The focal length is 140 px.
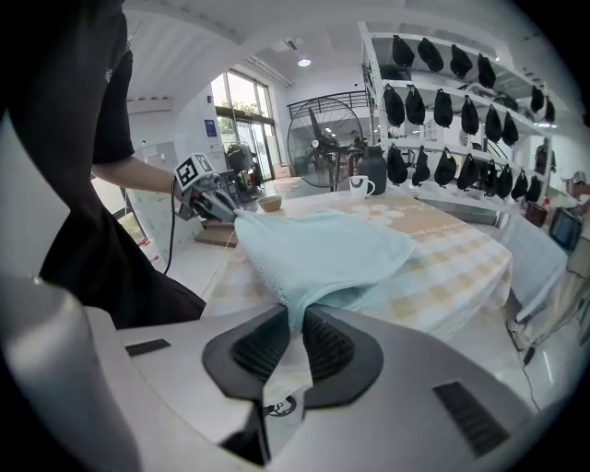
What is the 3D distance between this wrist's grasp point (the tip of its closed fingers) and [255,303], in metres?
0.126

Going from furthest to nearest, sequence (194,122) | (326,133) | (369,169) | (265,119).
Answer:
(265,119), (194,122), (326,133), (369,169)

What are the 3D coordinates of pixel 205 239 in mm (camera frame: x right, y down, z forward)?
(-1606, 109, 2153)

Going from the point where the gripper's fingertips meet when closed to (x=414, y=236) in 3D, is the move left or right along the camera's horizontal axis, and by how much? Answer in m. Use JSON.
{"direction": "right", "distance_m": 0.291}

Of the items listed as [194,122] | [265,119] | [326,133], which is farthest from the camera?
[265,119]

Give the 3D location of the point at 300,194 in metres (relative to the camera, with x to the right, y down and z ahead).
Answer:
(0.054, -0.846, 2.948)

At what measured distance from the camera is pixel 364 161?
553 mm

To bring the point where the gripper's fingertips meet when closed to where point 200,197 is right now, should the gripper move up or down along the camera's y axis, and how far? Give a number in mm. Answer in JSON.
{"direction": "up", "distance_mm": 135}

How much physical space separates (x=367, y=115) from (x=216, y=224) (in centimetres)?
653.4

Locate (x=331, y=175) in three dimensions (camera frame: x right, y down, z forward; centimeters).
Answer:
(32.2, -54.8, 125.0)

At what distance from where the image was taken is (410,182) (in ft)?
2.731

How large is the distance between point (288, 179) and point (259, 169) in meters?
1.137

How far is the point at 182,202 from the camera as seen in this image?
10.59 inches

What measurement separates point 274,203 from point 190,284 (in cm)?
164.9

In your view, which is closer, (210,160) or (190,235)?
(190,235)

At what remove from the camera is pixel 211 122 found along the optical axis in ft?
8.507

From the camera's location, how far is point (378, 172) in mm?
540

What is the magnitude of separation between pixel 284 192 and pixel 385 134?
2738 millimetres

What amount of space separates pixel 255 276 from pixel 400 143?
1.155 metres

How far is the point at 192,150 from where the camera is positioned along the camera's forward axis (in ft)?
7.458

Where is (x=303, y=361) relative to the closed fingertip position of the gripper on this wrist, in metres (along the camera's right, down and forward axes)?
(0.014, 0.089, 0.014)

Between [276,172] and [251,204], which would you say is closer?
[251,204]

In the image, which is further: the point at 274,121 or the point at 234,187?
the point at 274,121

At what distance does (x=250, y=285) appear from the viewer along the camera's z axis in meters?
0.238

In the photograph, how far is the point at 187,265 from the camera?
1746 mm

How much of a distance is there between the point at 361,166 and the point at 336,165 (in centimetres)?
69.1

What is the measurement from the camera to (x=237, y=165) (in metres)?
3.262
